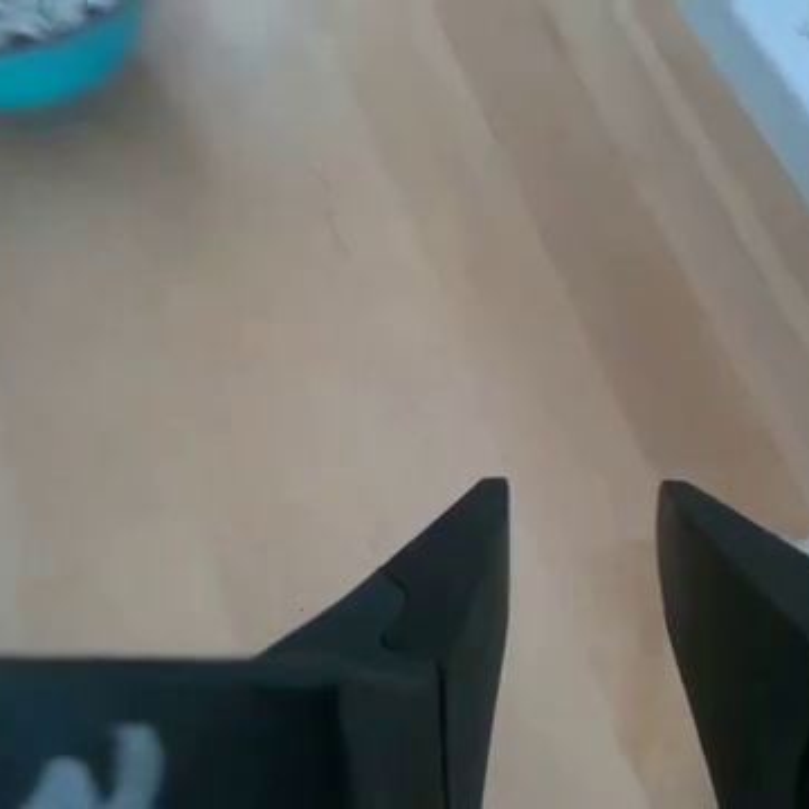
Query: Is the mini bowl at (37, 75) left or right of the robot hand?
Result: Left
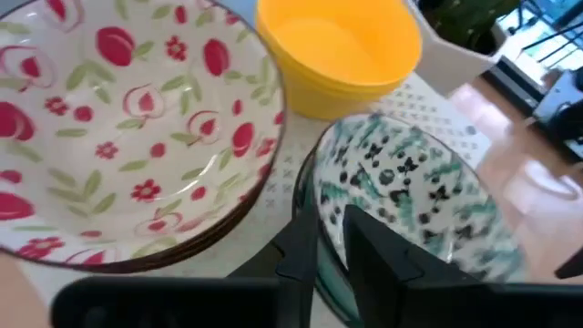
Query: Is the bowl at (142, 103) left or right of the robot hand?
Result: Left
